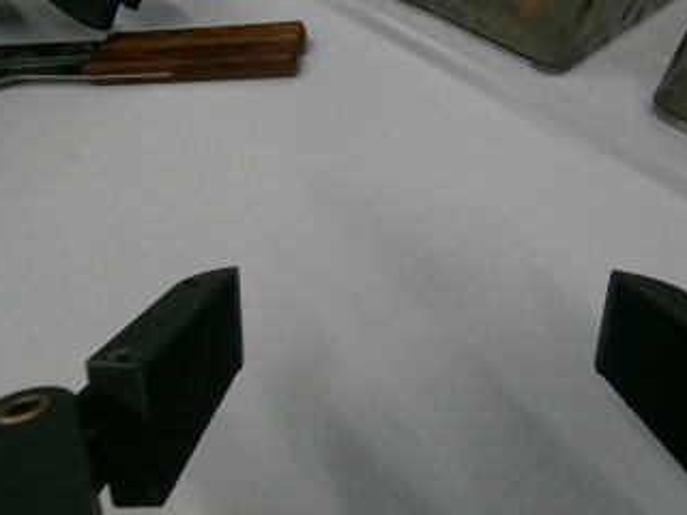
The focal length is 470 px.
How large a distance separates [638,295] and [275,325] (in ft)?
0.308

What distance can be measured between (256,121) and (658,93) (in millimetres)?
160

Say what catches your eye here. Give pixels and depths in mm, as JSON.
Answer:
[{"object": "cutlery", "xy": [198, 48], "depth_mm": 218}]

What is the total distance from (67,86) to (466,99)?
185 mm

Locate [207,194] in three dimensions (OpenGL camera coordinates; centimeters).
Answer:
(-5.0, 2.3, -17.5)

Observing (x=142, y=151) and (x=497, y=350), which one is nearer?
(x=497, y=350)

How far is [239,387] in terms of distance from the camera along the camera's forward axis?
128 mm

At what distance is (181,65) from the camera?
213 millimetres

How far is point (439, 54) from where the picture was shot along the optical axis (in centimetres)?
21.2

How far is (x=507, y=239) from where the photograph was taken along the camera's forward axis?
5.83 inches

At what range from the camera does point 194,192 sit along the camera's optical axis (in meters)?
0.176

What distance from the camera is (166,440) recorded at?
0.221 feet

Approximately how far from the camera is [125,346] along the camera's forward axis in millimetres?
66

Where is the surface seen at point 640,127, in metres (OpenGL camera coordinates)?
(0.115, 0.050, -0.173)

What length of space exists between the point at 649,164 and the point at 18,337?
0.216 metres

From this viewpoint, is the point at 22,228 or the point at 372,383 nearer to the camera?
the point at 372,383

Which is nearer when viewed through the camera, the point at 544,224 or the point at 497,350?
the point at 497,350

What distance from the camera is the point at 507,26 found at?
7.87 inches
